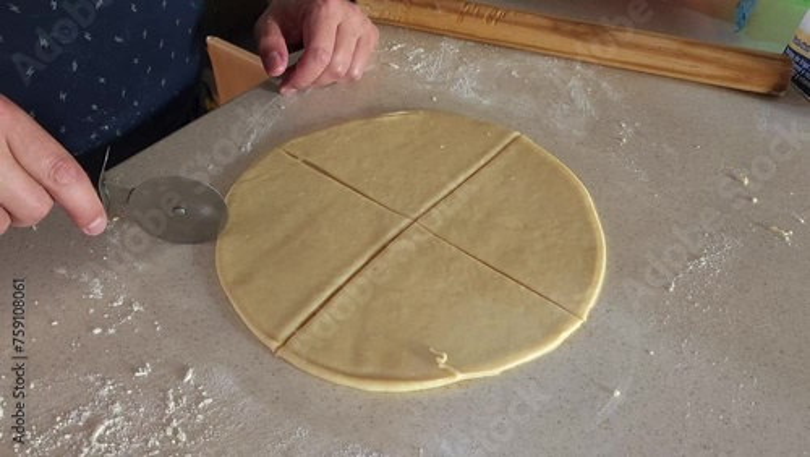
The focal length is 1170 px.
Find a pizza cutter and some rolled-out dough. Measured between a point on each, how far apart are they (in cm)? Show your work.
Pizza cutter: at (167, 208), depth ≈ 85.0 cm
Rolled-out dough: at (412, 251), depth ≈ 84.2 cm
Gap in the image plane ≈ 18.0 cm
Depth gap = 85.0 − 84.2 = 0.8 cm
Straight-line distance = √(gap in the image plane² + depth gap²) = √(18.0² + 0.8²) = 18.0 cm
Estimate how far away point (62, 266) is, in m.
0.83
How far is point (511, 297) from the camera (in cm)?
81.6
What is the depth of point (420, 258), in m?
0.84
